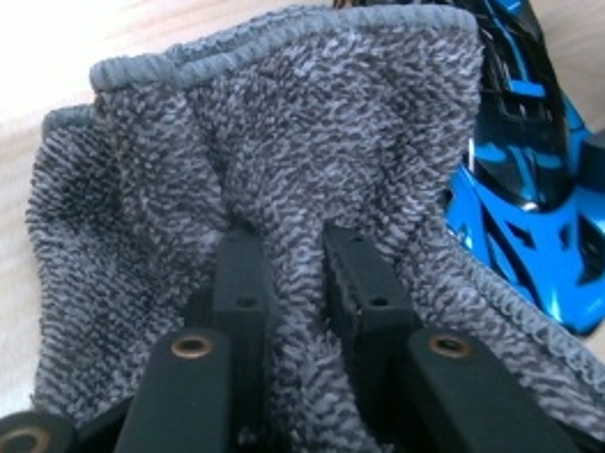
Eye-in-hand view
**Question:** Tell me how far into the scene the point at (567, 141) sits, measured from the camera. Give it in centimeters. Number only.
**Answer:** 14.9

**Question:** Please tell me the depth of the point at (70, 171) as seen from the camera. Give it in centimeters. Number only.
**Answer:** 9.5

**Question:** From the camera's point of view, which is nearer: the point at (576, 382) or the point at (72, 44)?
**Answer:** point at (576, 382)

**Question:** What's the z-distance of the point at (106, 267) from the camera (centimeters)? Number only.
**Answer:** 9.4

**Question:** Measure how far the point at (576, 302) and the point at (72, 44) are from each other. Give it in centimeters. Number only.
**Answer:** 15.9

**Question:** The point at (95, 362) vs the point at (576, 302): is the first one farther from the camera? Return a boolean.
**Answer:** false

